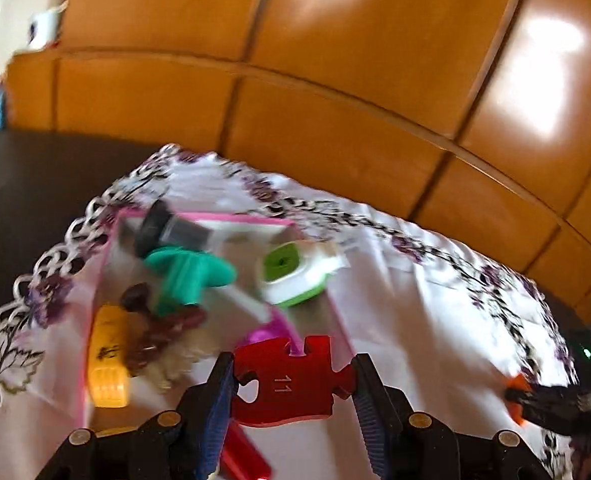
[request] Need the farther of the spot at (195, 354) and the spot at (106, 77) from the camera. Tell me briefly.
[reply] The spot at (106, 77), by depth.
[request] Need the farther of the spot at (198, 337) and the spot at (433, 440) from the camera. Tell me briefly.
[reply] The spot at (198, 337), by depth.
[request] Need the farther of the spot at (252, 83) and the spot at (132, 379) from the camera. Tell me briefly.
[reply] The spot at (252, 83), by depth.
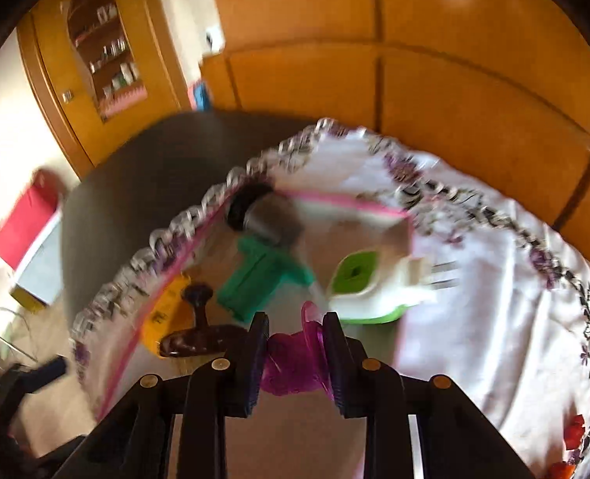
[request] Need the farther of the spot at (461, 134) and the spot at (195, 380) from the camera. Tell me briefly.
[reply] The spot at (461, 134), by depth.
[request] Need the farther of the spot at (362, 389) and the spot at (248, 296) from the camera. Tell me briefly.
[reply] The spot at (248, 296), by depth.
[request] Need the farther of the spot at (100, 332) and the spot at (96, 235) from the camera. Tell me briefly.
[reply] The spot at (96, 235), by depth.
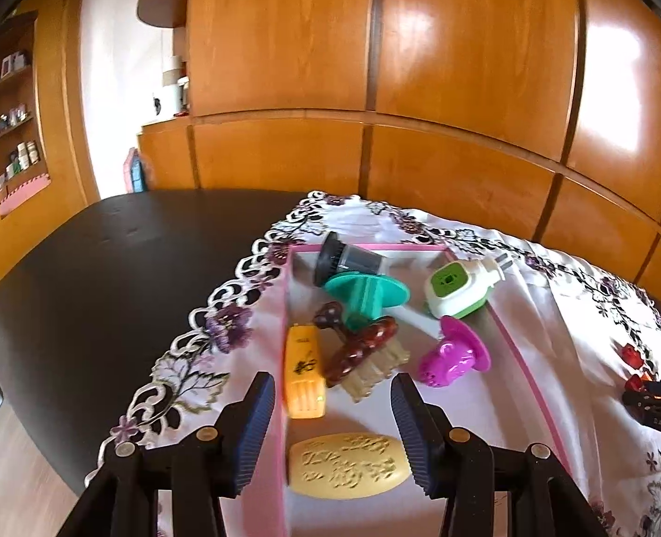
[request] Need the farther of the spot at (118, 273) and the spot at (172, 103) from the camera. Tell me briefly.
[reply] The spot at (172, 103), by depth.
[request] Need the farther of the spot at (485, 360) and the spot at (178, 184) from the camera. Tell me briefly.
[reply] The spot at (178, 184), by depth.
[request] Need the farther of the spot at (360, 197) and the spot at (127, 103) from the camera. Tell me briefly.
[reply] The spot at (127, 103), by depth.
